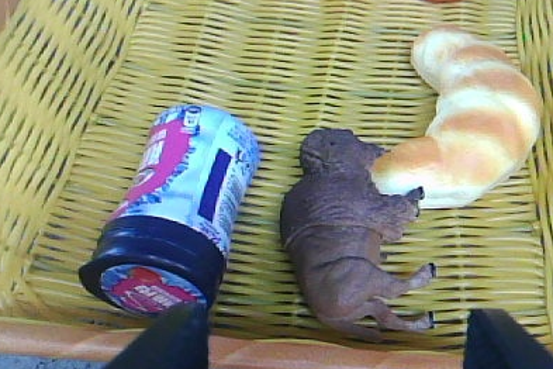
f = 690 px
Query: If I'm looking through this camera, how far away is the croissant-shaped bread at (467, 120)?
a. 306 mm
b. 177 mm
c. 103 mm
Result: a
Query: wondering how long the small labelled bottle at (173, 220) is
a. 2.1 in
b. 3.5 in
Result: b
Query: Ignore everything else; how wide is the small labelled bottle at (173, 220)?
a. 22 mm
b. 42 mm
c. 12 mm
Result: b
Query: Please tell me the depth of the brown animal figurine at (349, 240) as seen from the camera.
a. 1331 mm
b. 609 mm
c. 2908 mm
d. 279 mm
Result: d
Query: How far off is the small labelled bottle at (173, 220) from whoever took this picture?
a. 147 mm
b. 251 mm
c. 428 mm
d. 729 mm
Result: b
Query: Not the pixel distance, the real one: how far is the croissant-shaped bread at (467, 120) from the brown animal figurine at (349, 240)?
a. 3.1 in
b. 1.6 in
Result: a
